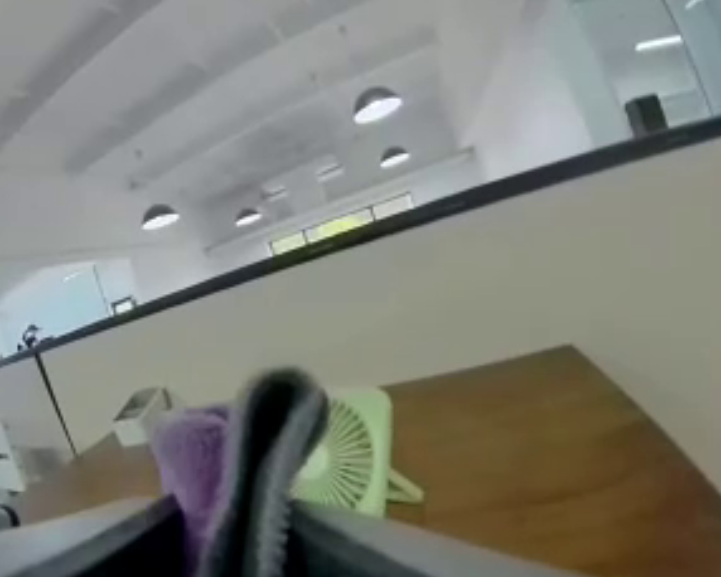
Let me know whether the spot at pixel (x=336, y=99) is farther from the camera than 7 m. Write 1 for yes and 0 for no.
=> 0
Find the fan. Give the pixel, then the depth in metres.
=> (x=349, y=447), 0.31 m
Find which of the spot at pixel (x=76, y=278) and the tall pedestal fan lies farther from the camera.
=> I don't see a tall pedestal fan.
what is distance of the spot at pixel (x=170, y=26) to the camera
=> 2.95 m
